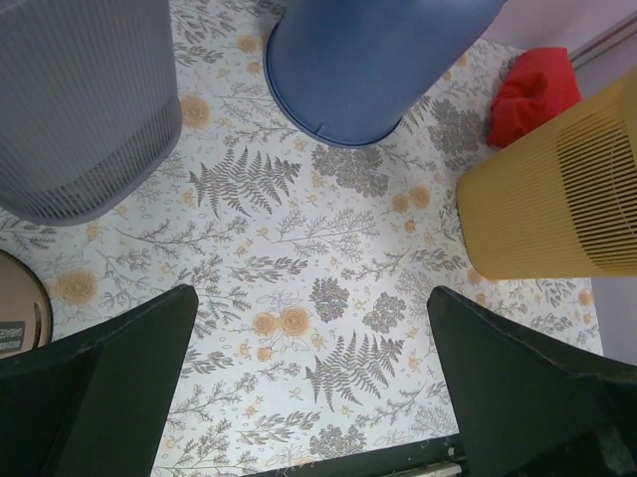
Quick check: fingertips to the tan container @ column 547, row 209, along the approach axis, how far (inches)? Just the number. 10.3
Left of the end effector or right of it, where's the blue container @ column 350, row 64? right
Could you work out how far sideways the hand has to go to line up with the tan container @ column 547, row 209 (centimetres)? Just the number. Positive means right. +29.1
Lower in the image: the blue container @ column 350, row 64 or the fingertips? the fingertips
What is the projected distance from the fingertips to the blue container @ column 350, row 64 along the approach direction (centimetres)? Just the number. 36.0
